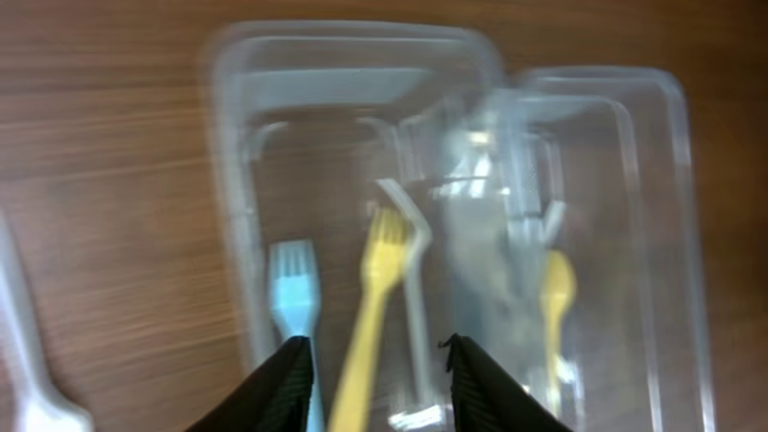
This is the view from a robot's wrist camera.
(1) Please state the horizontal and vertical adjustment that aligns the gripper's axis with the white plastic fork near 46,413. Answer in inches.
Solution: left: 6.9in and down: 4.2in
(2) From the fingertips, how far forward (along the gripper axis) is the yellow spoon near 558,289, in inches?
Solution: 7.0in
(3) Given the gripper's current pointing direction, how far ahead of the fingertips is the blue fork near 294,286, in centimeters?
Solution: 13.0cm
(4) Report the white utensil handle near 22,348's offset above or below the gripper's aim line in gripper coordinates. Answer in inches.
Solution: down: 3.0in
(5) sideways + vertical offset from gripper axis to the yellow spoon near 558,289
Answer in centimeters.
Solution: right: 13.7cm and down: 11.4cm
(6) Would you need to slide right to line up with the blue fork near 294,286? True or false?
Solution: false
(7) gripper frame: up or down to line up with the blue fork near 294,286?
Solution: down
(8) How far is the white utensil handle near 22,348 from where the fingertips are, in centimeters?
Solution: 21.7cm
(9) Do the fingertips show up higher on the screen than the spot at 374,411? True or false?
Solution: true
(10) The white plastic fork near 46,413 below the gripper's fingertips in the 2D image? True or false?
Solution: true
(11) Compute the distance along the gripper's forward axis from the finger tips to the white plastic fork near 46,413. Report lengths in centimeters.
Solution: 6.4cm
